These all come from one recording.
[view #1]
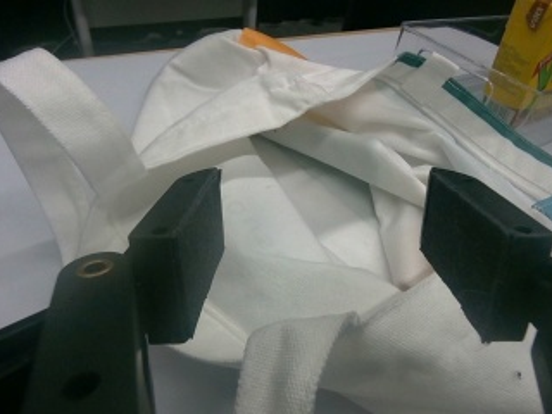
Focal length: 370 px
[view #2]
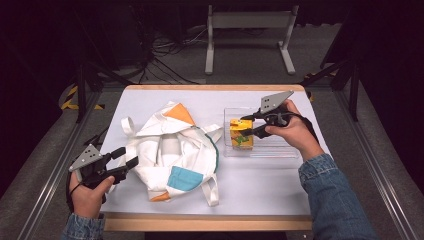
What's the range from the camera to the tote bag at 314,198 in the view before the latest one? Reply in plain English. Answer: The tote bag at 314,198 in the view before the latest one sits about 11 inches away.
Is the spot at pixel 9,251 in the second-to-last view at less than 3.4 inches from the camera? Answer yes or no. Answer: no
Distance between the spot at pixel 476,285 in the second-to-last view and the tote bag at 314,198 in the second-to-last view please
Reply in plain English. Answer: My estimate is 7 inches.
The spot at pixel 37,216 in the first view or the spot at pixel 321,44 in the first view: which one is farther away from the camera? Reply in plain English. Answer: The spot at pixel 321,44 in the first view, it's more distant.
